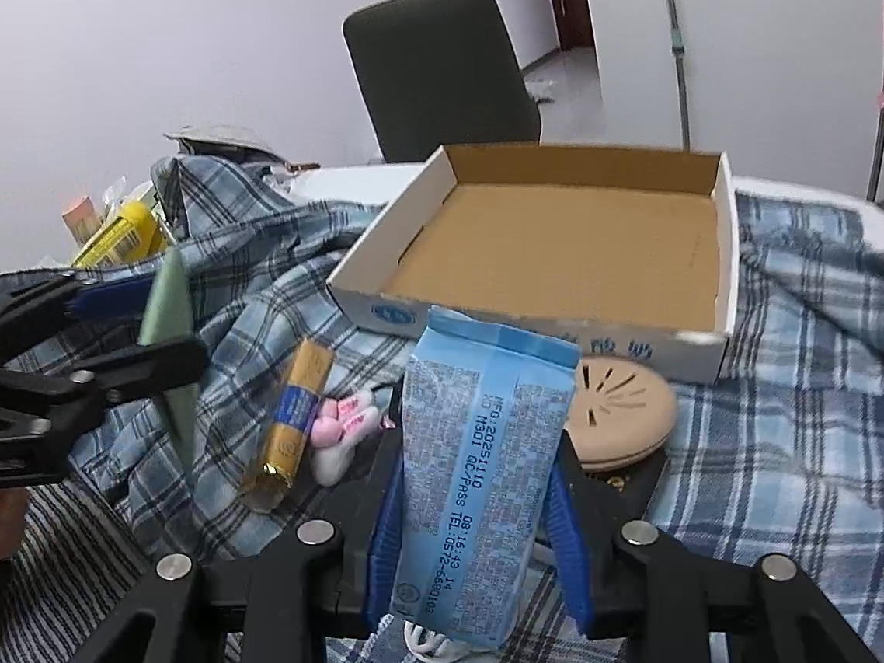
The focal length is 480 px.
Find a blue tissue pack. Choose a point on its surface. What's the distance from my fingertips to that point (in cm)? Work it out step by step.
Where the fingertips would meet: at (473, 451), depth: about 12.9 cm
Blue tissue pack: at (480, 462), depth: about 10.0 cm
Ahead = object depth - fingertip depth = 10.0 - 12.9 = -2.9 cm
Right of the fingertips: about 0.1 cm
Down from the fingertips: about -0.6 cm
Total distance = sqrt(ahead^2 + right^2 + down^2) = sqrt((-2.9)^2 + 0.1^2 + (-0.6)^2) = 3.0 cm
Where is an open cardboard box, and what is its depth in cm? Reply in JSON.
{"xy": [725, 298], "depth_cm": 22.9}
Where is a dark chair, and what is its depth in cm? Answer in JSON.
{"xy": [441, 73], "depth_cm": 97.9}
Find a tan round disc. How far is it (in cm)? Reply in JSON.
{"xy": [620, 415], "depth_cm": 19.0}
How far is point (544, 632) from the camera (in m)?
0.159
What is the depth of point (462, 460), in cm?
10.1
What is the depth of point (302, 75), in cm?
179.9
